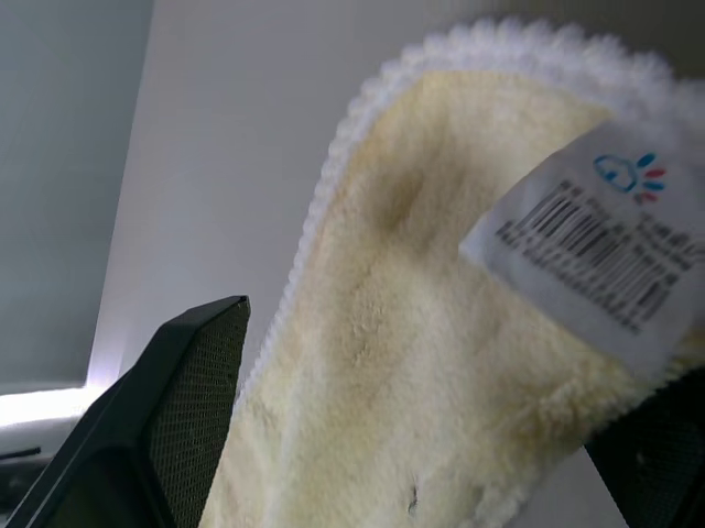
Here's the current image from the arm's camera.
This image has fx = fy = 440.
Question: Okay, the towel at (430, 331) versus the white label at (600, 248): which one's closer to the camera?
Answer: The white label.

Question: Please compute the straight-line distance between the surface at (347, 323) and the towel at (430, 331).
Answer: It's about 3.2 centimeters.

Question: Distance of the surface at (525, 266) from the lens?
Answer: About 6.5 centimeters from the camera.

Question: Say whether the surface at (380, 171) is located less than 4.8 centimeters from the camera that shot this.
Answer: No

